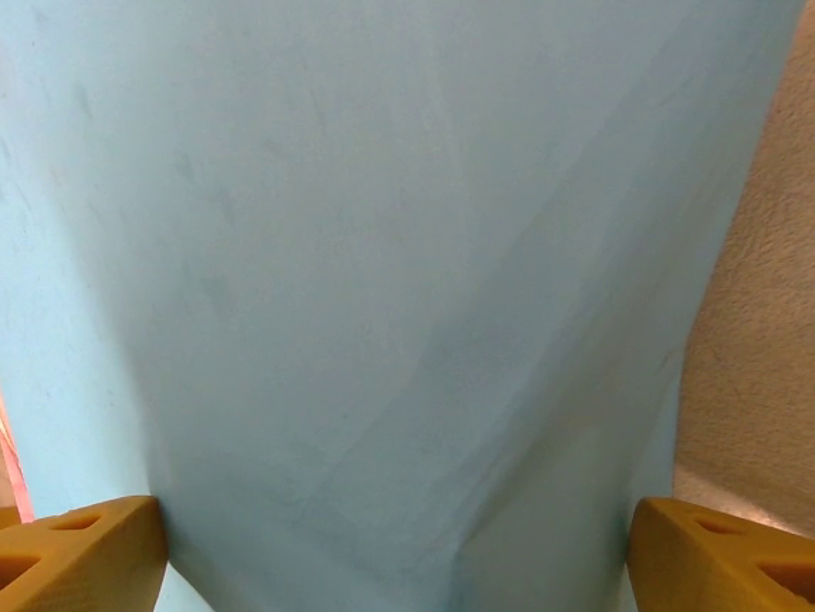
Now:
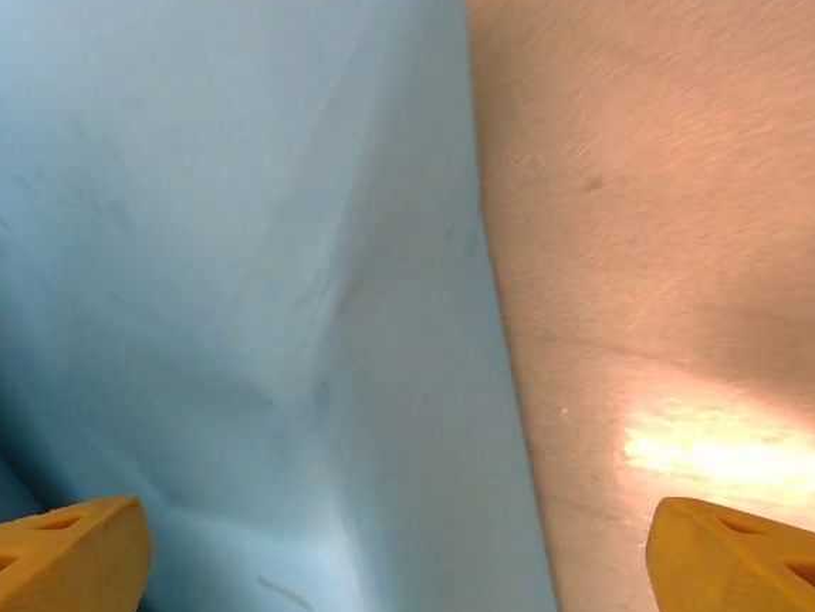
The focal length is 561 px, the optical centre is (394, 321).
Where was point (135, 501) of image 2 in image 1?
on the gripper
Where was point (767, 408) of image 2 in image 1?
out of view
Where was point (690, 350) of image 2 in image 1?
out of view
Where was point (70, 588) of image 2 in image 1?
on the gripper
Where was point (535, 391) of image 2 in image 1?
hidden
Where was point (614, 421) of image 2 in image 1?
out of view
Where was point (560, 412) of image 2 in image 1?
hidden
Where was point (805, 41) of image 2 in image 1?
out of view
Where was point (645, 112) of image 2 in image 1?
out of view
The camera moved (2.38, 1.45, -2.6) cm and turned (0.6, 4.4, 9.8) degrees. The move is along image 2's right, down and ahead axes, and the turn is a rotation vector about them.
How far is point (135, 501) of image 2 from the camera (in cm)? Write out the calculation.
Same point in image 1: it moves with the camera, so can't triangulate
Depth ≈ 9.2 cm
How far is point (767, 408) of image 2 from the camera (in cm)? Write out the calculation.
Same point in image 1: out of view, so can't triangulate
Depth ≈ 10.8 cm
